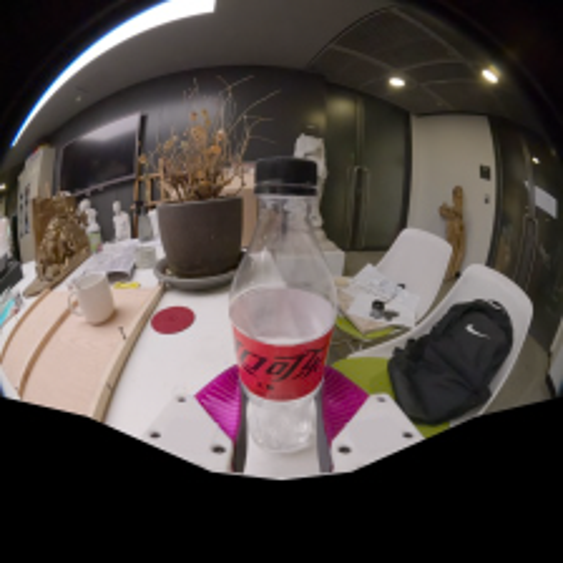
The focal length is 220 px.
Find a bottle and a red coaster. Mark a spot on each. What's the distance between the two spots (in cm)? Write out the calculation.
Bottle: pixel (282, 307), depth ≈ 8.4 cm
Red coaster: pixel (174, 320), depth ≈ 37.1 cm
Offset in the image plane ≈ 21.2 cm
Depth offset = 37.1 - 8.4 = 28.7 cm
Total distance = √(offset in the image plane² + depth offset²) = √(21.2² + 28.7²) = 35.7 cm
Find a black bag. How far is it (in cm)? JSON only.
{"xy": [443, 373], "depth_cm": 44.8}
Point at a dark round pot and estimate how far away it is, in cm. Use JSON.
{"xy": [199, 240], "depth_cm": 45.0}
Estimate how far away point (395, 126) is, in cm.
259.7
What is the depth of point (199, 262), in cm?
47.7
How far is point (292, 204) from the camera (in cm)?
8.2
